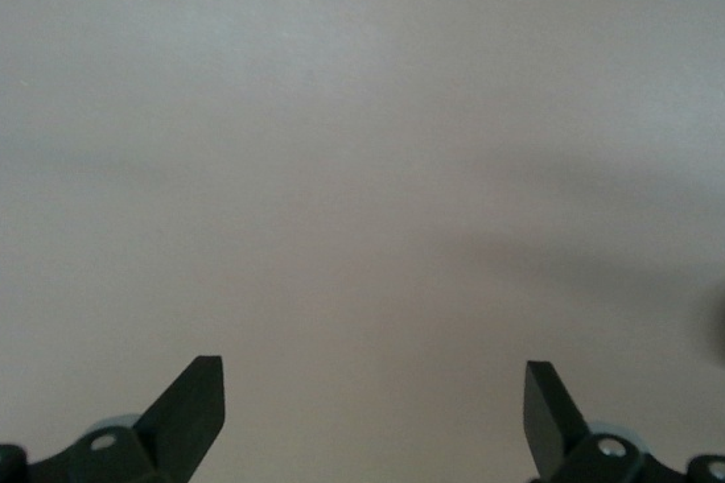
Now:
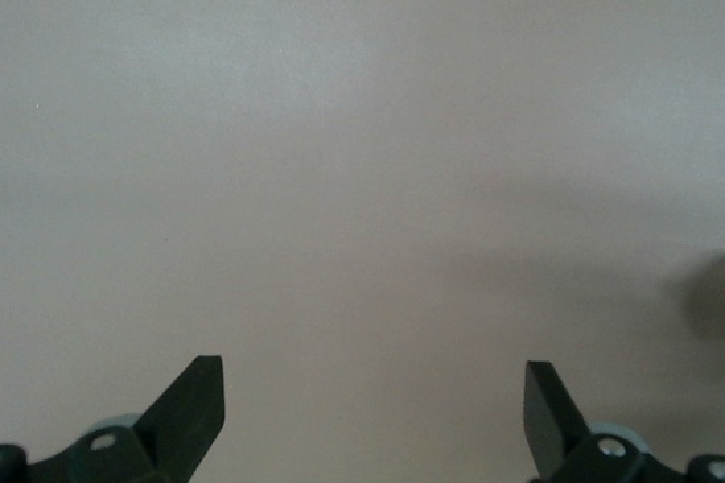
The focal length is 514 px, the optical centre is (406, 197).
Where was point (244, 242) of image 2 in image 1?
[243, 237]
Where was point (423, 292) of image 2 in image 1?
[430, 298]
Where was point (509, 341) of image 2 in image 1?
[520, 353]
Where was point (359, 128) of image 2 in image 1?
[368, 121]
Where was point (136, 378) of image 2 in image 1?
[129, 373]
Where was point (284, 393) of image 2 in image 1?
[281, 396]
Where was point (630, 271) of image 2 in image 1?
[655, 285]
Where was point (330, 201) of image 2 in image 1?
[335, 198]
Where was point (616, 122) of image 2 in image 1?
[649, 123]
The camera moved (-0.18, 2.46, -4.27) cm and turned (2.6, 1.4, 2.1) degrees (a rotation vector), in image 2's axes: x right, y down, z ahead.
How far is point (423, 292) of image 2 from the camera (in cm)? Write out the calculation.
Same point in image 1: (430, 298)
Lens distortion: small
Without the rotation = (430, 298) rotated by (-2.6, -1.4, -2.1) degrees = (422, 322)
Disparity in y = 322 - 292 = 30 px
Pixels from centre = 322 - 197 = 125 px
Depth = (focal length * move down - pixels from centre * move ahead) / disparity = (514 * 2.46 - 125 * (-4.27)) / 30 = (1264.44 - (-533.75)) / 30 = 1798.19 / 30 = 59.9 cm
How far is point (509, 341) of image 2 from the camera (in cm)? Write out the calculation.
Same point in image 1: (520, 353)
Lens distortion: small
Without the rotation = (520, 353) rotated by (-2.6, -1.4, -2.1) degrees = (515, 374)
Disparity in y = 374 - 341 = 33 px
Pixels from centre = 374 - 197 = 177 px
Depth = (focal length * move down - pixels from centre * move ahead) / disparity = (514 * 2.46 - 177 * (-4.27)) / 33 = (1264.44 - (-755.79)) / 33 = 2020.23 / 33 = 61.2 cm
